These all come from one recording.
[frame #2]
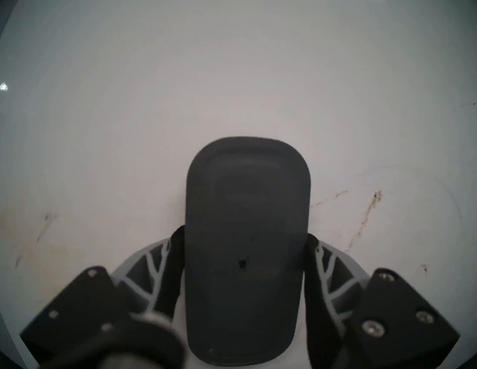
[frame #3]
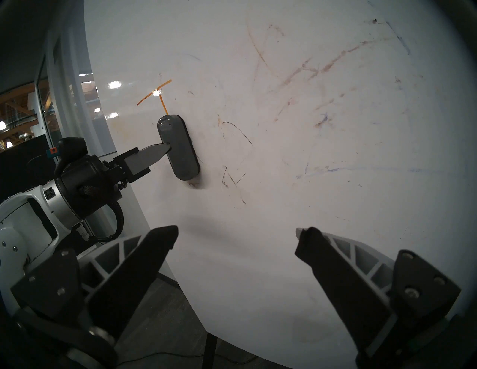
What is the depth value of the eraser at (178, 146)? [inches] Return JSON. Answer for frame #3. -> {"value_in": 12.7}
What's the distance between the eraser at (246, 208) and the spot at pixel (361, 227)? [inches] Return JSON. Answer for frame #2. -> {"value_in": 3.0}
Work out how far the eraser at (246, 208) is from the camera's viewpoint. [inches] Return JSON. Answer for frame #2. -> {"value_in": 3.7}
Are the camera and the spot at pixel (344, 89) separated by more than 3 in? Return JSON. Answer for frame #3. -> {"value": true}
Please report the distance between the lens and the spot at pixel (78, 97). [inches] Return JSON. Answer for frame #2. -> {"value_in": 3.8}
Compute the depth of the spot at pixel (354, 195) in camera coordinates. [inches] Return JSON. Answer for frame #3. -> {"value_in": 9.0}
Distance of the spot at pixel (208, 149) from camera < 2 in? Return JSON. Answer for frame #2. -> {"value": false}
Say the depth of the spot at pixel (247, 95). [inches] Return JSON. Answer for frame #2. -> {"value_in": 4.1}
